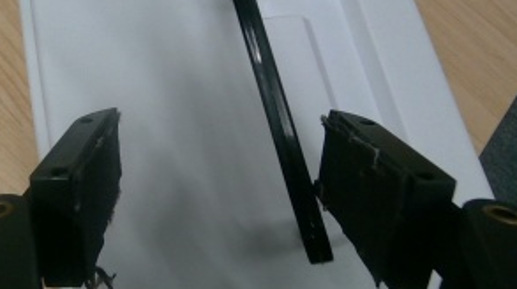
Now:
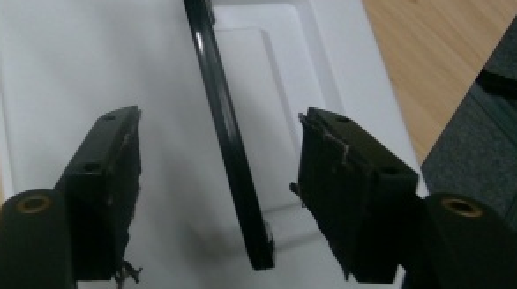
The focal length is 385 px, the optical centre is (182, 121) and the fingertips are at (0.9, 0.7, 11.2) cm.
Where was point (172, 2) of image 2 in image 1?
out of view
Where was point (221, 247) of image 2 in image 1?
[271, 241]
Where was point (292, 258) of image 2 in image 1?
[343, 254]
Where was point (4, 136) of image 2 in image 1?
[44, 129]
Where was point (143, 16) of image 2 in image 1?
[182, 6]
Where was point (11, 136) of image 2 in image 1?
[51, 129]
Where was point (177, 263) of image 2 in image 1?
[219, 258]
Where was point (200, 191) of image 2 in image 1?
[245, 183]
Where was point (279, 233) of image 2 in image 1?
[328, 228]
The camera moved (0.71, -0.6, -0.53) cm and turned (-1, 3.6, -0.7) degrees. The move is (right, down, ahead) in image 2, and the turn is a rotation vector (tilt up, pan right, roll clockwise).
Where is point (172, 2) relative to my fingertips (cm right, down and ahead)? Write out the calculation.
In image 1: out of view, so can't triangulate
Depth by eye ~ 17.0 cm
Right of the camera = (x - centre x) * depth / focal length = (172 - 182) * 17.0 / 385 = -0.4 cm
Down from the camera = (y - centre y) * depth / focal length = (2 - 121) * 17.0 / 385 = -5.3 cm
From the fingertips = (right, down, depth) - fingertips = (-0.4, -5.3, 17.0) - (0.9, 0.7, 11.2) = (-1.3, -6.0, 5.8) cm
Would closing now pinch that exact spot? no
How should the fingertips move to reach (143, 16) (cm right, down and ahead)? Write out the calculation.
In image 1: (182, 6)
Lens distortion: small
Without the rotation = (182, 6) rotated by (1, -3.6, 0.7) degrees = (159, -2)
Disparity in y = -2 - 16 = -18 px
Pixels from centre = -2 - 121 = -123 px
Depth = (focal length * move down - pixels from centre * move ahead) / disparity = (385 * (-0.6) - (-123) * (-0.53)) / (-18) = (-231 - 65.19) / (-18) = -296.19 / (-18) = 16.5 cm
Right of the camera = (x - centre x) * depth / focal length = (143 - 182) * 16.5 / 385 = -1.7 cm
Down from the camera = (y - centre y) * depth / focal length = (16 - 121) * 16.5 / 385 = -4.5 cm
From the fingertips = (right, down, depth) - fingertips = (-1.7, -4.5, 16.5) - (0.9, 0.7, 11.2) = (-2.6, -5.2, 5.3) cm
Would closing now pinch that exact spot? no
